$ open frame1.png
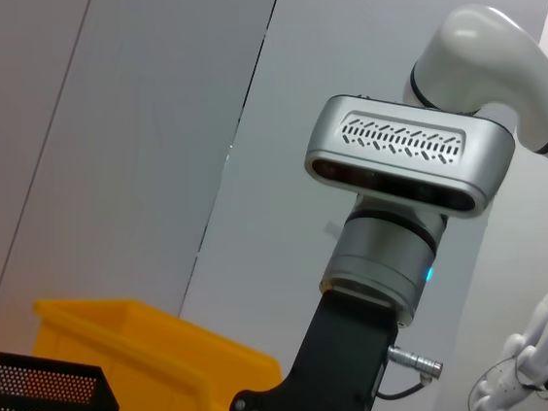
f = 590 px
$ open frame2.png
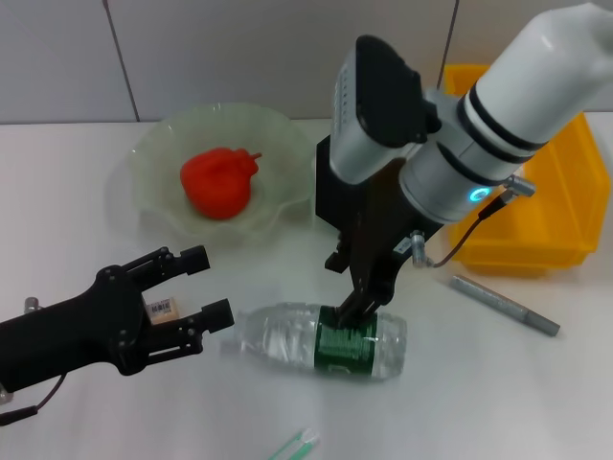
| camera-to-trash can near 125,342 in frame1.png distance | 0.476 meters. |
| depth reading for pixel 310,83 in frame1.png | 0.923 meters. |
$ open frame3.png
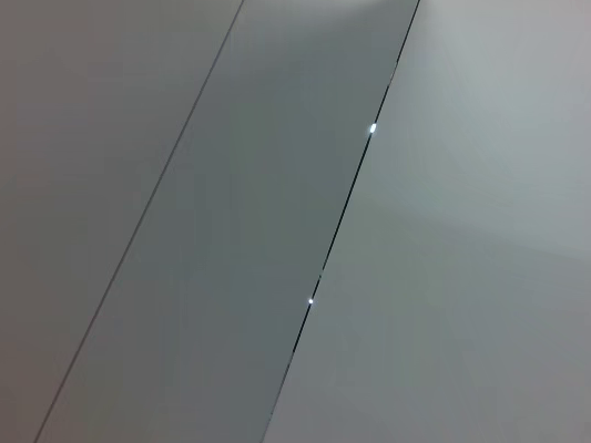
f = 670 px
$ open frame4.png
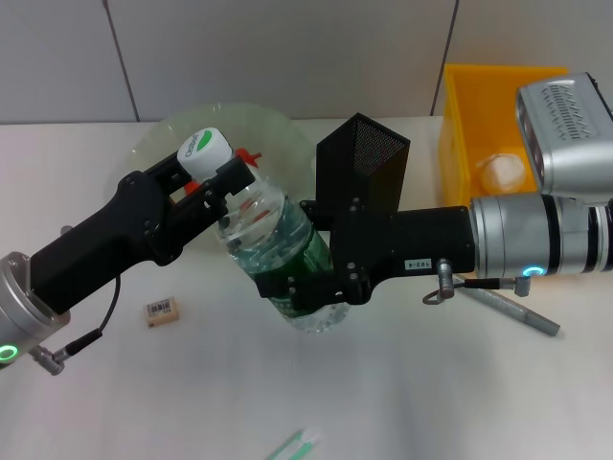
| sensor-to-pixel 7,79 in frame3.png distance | 0.439 meters. |
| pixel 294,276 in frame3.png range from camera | 0.873 meters. |
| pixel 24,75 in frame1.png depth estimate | 0.508 meters. |
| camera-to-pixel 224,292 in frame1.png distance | 0.929 meters. |
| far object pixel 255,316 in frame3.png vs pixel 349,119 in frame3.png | Pixel 349,119 in frame3.png. |
